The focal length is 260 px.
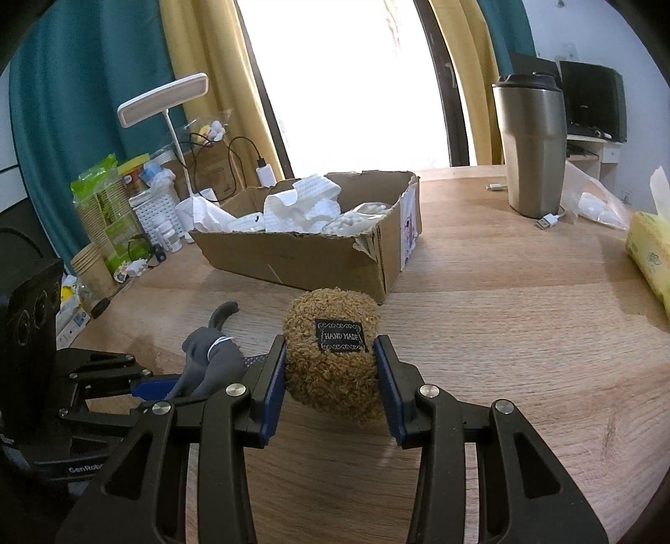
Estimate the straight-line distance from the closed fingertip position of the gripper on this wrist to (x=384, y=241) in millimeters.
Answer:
81

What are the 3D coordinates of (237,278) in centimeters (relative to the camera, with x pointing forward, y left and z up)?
(29.8, 11.3, -0.6)

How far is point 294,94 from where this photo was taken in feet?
3.741

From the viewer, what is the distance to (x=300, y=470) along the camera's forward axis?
0.111m

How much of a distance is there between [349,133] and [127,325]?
128.6 cm

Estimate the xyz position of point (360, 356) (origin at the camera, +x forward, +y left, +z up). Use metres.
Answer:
(0.105, -0.013, -0.035)

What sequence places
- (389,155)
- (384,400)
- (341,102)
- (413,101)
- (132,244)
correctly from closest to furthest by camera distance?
(384,400) → (132,244) → (413,101) → (341,102) → (389,155)

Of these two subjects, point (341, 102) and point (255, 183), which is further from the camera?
point (341, 102)

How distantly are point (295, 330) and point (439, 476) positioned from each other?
8.4 cm

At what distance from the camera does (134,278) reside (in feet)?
1.352

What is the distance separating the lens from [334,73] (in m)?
1.011

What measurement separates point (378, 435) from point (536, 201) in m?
0.282

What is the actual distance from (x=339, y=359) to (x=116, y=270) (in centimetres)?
57.2

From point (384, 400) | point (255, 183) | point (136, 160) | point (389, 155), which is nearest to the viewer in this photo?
point (384, 400)

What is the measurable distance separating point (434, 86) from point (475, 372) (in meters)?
1.316

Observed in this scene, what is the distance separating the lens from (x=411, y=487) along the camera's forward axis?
89mm

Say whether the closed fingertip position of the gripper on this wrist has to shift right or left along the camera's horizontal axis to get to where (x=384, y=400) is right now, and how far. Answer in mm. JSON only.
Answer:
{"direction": "right", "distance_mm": 19}

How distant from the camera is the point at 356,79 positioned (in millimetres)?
1009

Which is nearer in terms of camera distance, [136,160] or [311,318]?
[311,318]

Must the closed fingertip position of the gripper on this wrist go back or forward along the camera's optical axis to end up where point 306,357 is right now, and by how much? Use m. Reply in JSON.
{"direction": "back", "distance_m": 0.028}

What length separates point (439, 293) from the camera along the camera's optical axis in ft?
0.624

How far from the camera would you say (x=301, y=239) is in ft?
0.599

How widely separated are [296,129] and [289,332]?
1.402 m

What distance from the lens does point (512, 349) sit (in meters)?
0.130

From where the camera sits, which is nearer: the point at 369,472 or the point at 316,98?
the point at 369,472

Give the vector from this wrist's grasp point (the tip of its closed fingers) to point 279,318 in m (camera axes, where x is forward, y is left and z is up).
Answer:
(0.092, 0.046, -0.003)

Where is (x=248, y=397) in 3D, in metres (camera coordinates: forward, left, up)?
(0.075, 0.027, -0.041)
